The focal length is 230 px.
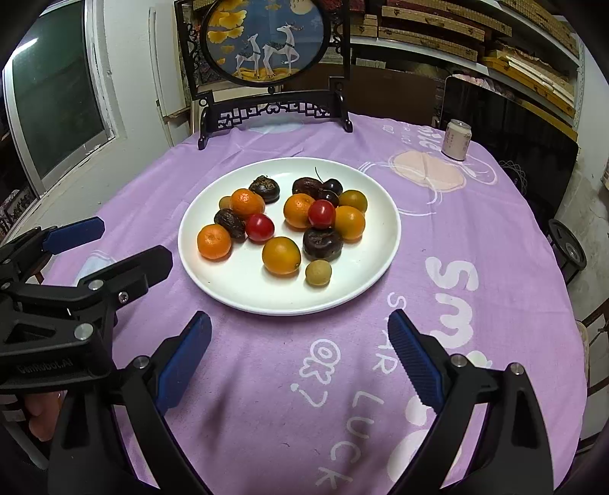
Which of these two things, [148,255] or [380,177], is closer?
[148,255]

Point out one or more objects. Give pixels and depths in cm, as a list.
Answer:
- white plate (236, 282): 22.9 cm
- small can (457, 145): 41.0 cm
- black stand (267, 50): 39.9 cm

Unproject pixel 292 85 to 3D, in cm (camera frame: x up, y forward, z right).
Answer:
(88.4, 104.6, -5.2)

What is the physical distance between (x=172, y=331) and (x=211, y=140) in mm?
516

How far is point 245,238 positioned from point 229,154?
25.9 cm

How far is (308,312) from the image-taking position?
17.6cm

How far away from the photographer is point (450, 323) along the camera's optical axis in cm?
18.9

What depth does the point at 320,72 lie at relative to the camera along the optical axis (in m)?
0.960

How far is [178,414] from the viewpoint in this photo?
0.141 m

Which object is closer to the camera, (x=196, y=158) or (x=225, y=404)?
(x=225, y=404)

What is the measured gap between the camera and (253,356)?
18.3cm

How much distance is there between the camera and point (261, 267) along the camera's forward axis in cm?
24.2

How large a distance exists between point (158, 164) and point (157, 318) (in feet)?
1.371

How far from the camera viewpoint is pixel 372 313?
20.8cm

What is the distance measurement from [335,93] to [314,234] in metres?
0.481

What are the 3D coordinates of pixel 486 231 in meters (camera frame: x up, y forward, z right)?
(0.025, 0.269, 0.275)

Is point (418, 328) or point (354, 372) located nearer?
point (354, 372)

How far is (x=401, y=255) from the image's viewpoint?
25.5cm
